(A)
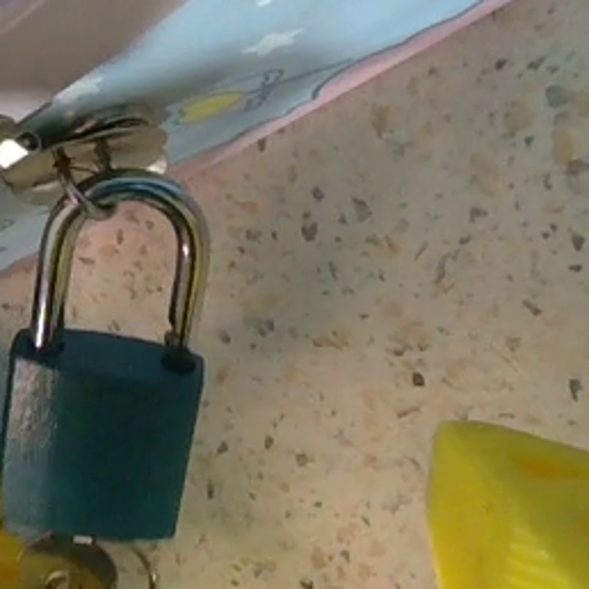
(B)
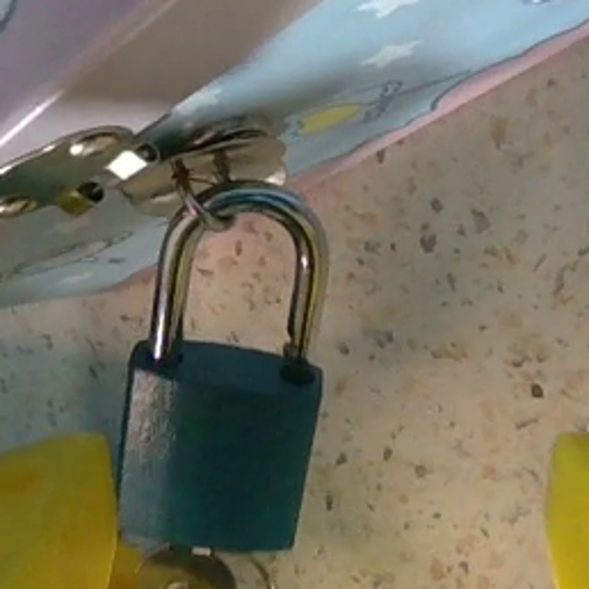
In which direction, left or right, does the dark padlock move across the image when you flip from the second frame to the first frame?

left

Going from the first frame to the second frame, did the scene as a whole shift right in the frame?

yes

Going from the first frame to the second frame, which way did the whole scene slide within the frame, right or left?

right

